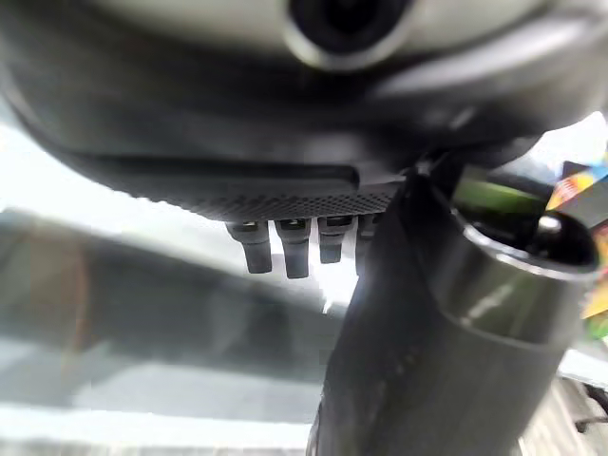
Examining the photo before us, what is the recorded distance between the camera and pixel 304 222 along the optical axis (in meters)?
0.148

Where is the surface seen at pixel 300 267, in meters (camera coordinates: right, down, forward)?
(-0.011, 0.018, 0.181)

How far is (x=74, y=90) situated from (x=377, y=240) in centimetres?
6.5

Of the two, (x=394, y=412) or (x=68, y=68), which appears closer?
(x=68, y=68)

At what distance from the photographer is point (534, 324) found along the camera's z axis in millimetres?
50

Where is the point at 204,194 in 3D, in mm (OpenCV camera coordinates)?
(-27, -11, 67)

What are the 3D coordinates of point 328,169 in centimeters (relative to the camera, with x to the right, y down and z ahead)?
(0.2, -1.5, 6.3)

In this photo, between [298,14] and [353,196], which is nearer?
[298,14]

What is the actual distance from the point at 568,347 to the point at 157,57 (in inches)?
3.45

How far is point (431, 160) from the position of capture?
2.46 inches

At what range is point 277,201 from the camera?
0.080m

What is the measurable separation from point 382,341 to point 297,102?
5.3cm

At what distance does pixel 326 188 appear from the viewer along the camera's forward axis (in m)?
0.068

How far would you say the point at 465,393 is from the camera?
0.057m

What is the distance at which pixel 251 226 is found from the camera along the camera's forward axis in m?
0.134

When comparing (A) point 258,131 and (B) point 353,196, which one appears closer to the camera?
(A) point 258,131

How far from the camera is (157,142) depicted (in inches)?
2.16

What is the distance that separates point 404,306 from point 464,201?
24 millimetres

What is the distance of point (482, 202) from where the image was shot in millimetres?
58
